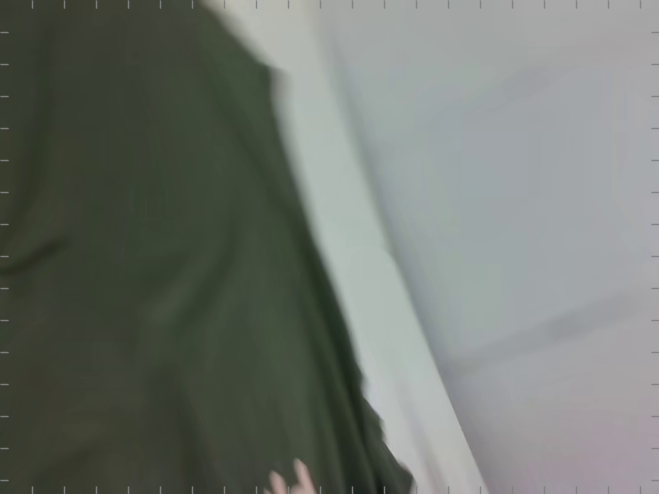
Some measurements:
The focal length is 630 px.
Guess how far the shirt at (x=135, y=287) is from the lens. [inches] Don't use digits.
fourteen inches
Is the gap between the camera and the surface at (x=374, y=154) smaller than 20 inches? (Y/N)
N
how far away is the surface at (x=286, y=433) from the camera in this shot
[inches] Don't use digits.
seventeen inches
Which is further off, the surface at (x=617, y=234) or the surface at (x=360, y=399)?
the surface at (x=617, y=234)
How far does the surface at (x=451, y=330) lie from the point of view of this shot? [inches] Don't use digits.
thirty-six inches
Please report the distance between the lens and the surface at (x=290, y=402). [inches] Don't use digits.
eighteen inches
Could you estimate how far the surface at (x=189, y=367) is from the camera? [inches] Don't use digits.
fourteen inches
